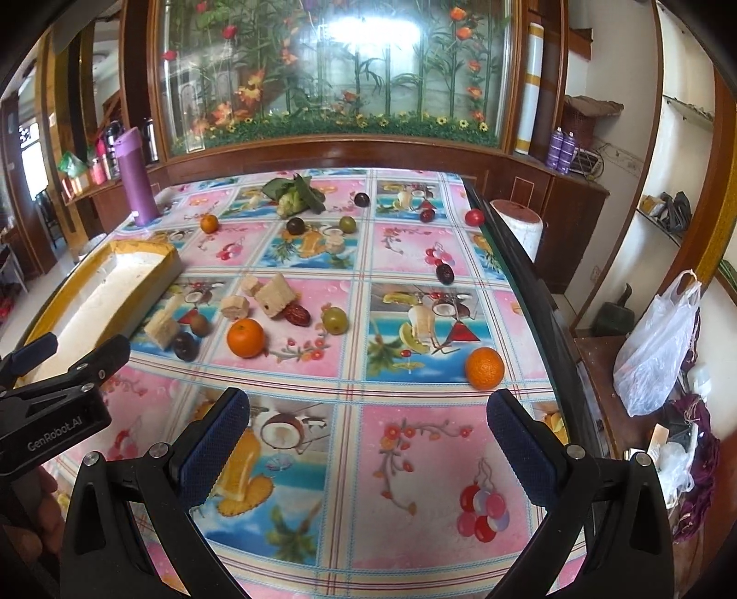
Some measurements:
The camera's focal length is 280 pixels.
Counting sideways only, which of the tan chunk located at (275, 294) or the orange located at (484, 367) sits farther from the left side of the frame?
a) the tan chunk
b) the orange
b
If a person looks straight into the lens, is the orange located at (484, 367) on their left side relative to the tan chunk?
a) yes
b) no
a
